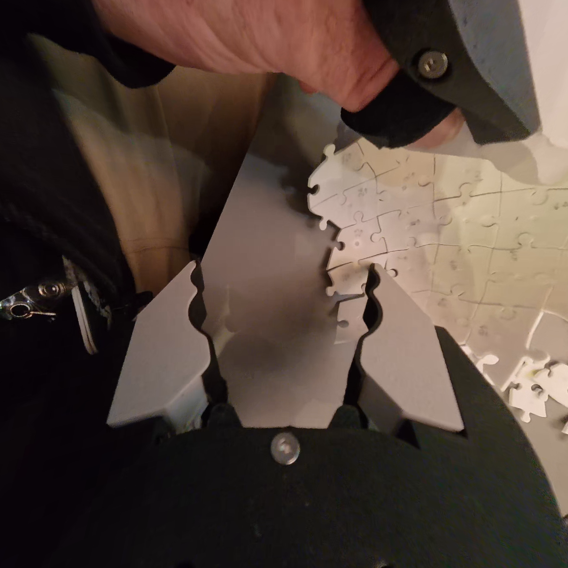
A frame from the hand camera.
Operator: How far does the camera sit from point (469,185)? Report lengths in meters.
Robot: around 0.118 meters
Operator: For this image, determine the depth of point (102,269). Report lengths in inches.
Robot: around 4.3 inches
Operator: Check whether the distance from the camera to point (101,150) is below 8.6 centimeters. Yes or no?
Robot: no
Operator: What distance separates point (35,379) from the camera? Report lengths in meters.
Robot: around 0.094 meters
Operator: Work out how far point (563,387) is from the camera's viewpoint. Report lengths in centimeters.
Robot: around 16.2 centimeters
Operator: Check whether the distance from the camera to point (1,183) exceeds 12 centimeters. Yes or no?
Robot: no
